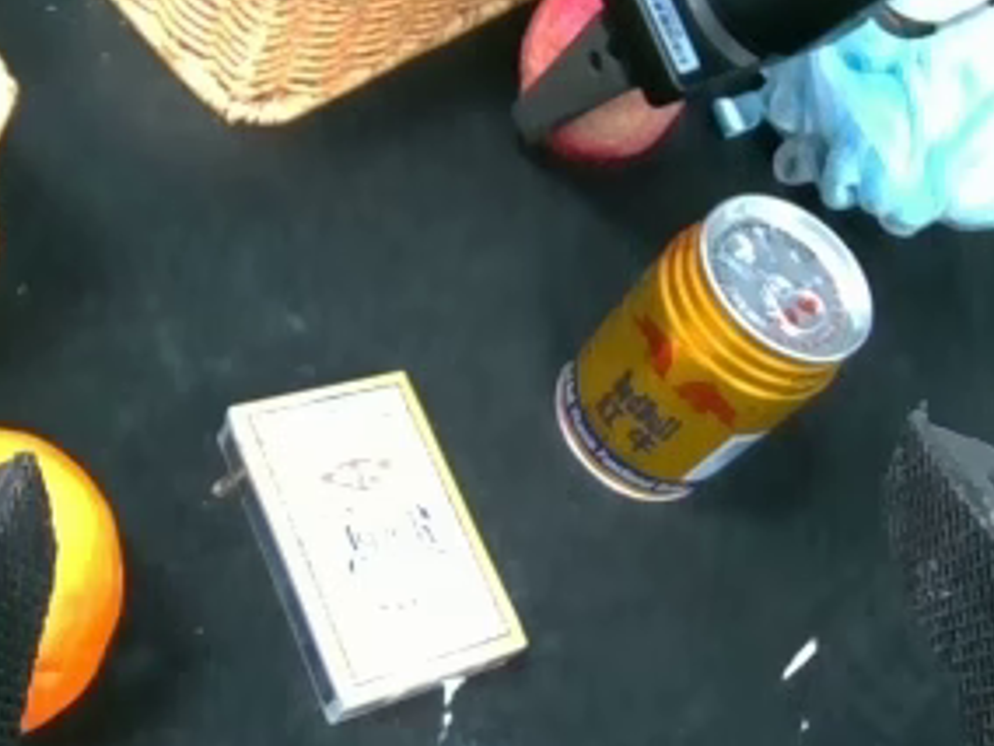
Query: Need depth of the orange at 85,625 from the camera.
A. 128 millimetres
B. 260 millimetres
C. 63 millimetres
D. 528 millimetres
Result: B
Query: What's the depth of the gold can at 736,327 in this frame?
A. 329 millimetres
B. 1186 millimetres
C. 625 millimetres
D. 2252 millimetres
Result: A
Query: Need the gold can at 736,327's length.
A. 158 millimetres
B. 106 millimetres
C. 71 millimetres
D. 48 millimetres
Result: B
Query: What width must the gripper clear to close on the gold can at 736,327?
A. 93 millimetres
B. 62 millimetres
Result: B
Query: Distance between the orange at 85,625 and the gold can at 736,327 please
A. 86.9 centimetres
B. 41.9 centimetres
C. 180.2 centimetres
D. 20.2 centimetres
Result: D
